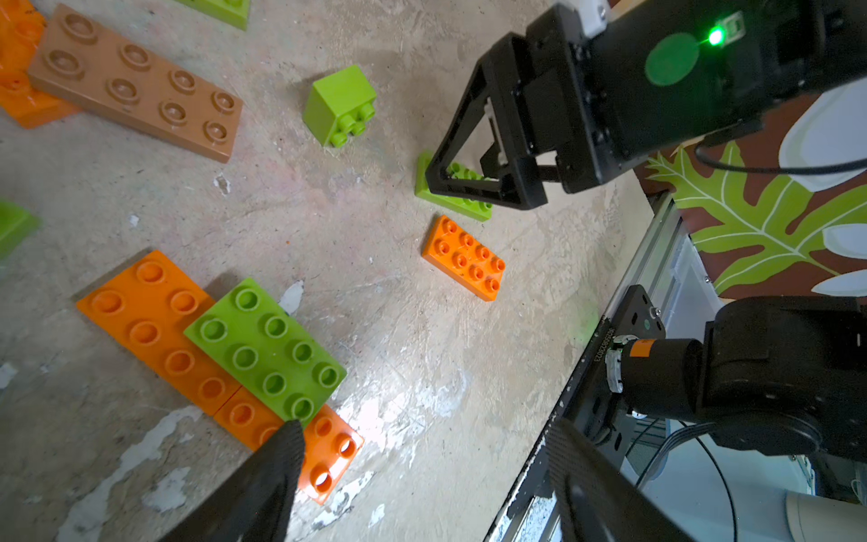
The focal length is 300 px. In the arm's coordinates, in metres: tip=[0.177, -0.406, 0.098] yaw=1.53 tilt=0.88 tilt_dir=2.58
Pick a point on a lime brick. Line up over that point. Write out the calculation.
Lime brick: at (254, 339)
Spot straight below the gripper: (347, 402)
Gap right in the image ≈ -0.049 m
Gap up in the image ≈ 0.030 m
Image right, in the arm's axes = (cos(yaw), sin(yaw)) = (cos(1.53), sin(1.53)) = (0.041, 0.999)
Image up, in the arm's axes = (-sin(yaw), cos(yaw)) = (-0.999, 0.041)
Move = gap right * image right + gap up * image up = -0.049 * (0.041, 0.999) + 0.030 * (-0.999, 0.041) = (-0.032, -0.048) m
New position = tip + move = (0.177, -0.406) + (-0.032, -0.048) = (0.145, -0.454) m
Distance to move = sqrt((-0.032)^2 + (-0.048)^2) = 0.058 m
Lined up before the move (within 0.02 m)? 0.058 >= 0.02, so no
